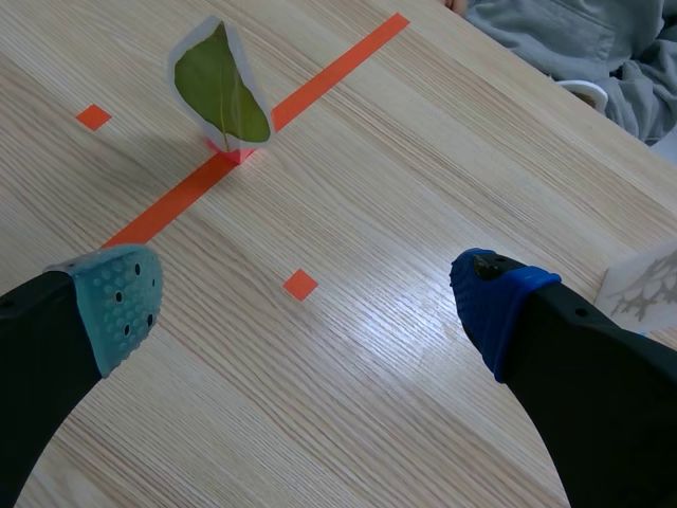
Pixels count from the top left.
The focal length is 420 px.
camera proximity the grey leaf card located at <647, 286> vs the spot at <152, 265>: spot at <152, 265>
depth reading for the green leaf located at <219, 86> (centimetres): 27.8
the spot at <605, 50> z distance from camera (centimetres): 63.9
line length the spot at <268, 255> to the green leaf located at <219, 86> (centimetres): 12.4
the spot at <127, 74> camera range (centimetres): 35.6
distance camera to the spot at <268, 255> (centimetres): 31.7
the spot at <458, 140>/the spot at <201, 320> closer to camera: spot at <201, 320>
